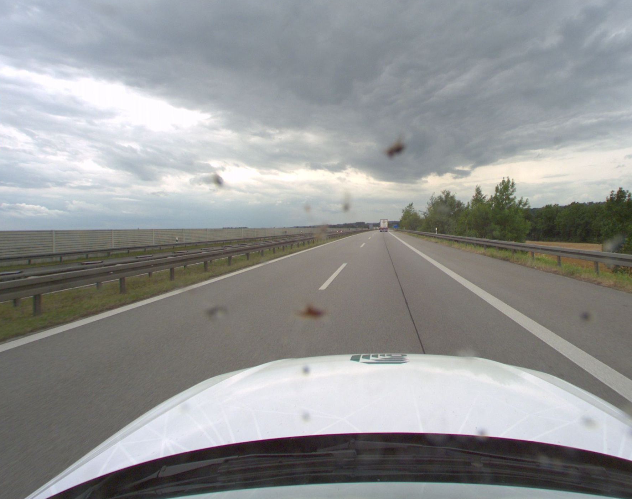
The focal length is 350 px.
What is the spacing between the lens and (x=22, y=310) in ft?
25.4

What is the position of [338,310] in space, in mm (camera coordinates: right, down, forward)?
(469, 1083, 6348)

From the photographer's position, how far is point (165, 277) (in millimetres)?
11862

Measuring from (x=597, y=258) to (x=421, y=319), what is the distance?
6728 mm

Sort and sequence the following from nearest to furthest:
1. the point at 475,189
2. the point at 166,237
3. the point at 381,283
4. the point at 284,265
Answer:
the point at 381,283 < the point at 284,265 < the point at 166,237 < the point at 475,189

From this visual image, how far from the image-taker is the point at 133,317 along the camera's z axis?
22.2 feet

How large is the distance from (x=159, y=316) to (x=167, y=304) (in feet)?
3.62

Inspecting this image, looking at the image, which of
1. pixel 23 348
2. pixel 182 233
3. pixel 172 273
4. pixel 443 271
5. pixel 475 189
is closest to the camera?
pixel 23 348

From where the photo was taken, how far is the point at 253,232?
198 feet

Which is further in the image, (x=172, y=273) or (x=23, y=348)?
(x=172, y=273)

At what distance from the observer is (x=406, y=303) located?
6.67 meters

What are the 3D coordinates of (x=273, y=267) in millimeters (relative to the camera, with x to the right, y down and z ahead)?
(-1493, 645, 13849)

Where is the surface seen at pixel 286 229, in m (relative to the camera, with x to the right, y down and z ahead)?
(-5.68, -4.60, 78.10)

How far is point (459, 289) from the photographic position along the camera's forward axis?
7661 millimetres

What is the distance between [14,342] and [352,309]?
4.81 metres

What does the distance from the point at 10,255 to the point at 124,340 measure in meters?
24.4

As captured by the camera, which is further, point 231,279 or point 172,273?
point 172,273

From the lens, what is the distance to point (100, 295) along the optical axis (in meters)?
8.90

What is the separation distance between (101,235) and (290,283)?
1040 inches

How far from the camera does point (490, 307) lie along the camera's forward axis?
19.2 ft

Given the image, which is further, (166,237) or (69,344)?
(166,237)

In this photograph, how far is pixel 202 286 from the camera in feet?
32.4

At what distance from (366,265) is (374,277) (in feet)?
11.4
